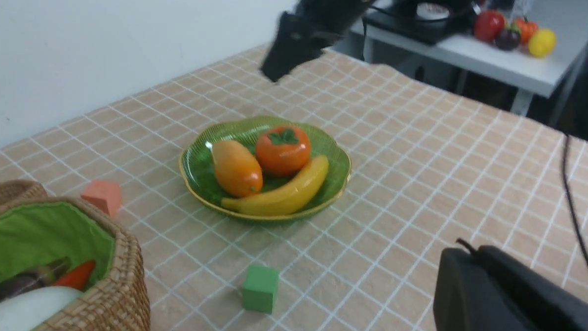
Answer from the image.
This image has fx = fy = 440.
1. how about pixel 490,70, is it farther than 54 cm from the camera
Yep.
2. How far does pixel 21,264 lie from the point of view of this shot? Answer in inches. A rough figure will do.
Roughly 18 in.
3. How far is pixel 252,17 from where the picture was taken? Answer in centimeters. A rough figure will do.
Roughly 105 cm.
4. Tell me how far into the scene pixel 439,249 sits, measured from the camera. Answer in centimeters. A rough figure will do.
Roughly 61 cm.
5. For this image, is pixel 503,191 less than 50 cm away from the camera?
Nope.
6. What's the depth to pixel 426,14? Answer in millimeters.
Roughly 1407 mm.
